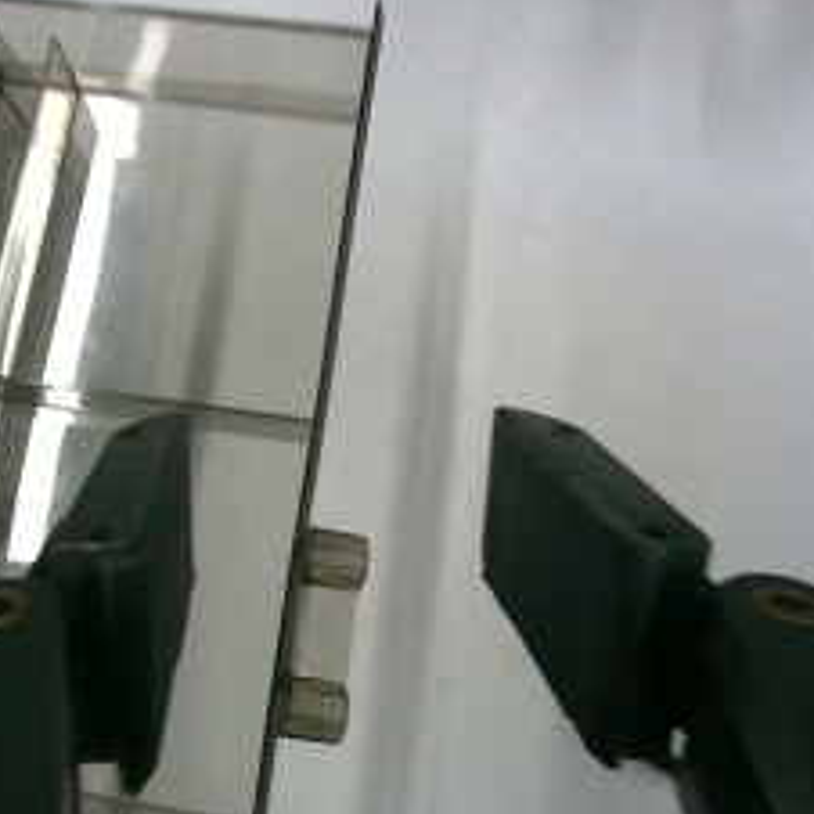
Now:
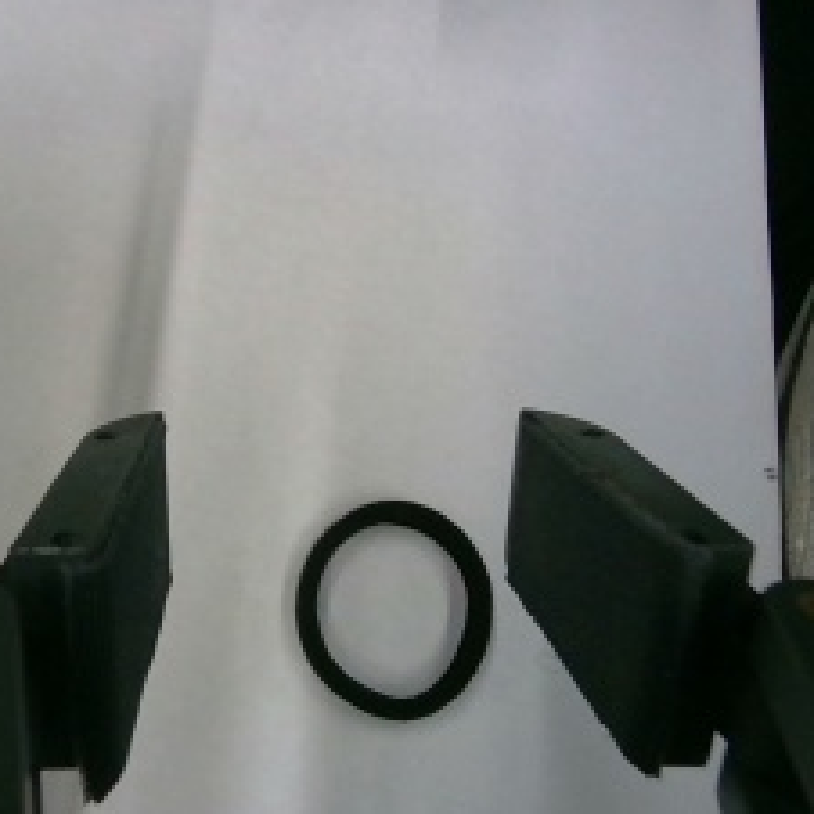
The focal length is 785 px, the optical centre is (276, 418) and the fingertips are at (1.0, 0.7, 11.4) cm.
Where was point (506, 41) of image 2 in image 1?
[767, 134]
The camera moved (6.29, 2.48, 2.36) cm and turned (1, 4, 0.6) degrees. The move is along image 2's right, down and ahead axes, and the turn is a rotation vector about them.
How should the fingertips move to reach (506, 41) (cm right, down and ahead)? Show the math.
Same point in image 1: (767, 134)
Lens distortion: small
Without the rotation = (767, 134) rotated by (-1, -4, -0.6) degrees = (688, 156)
Parallax in x = 688 − 506 = 182 px
Pixels from centre = 688 − 276 = 412 px
Depth = (focal length × move right − pixels from centre × move ahead) / parallax = (785 × 6.29 − 412 × 2.36) / 182 = (4937.65 − 972.32) / 182 = 3965.33 / 182 = 21.8 cm
Right of the camera = (x − centre x) × depth / focal length = (506 − 276) × 21.8 / 785 = 6.4 cm
Down from the camera = (y − centre y) × depth / focal length = (41 − 418) × 21.8 / 785 = -10.5 cm
Offset = (right, down, depth) − fingertips = (6.4, -10.5, 21.8) − (1.0, 0.7, 11.4) = (5.4, -11.2, 10.4) cm
Would closing now pinch that exact spot? no
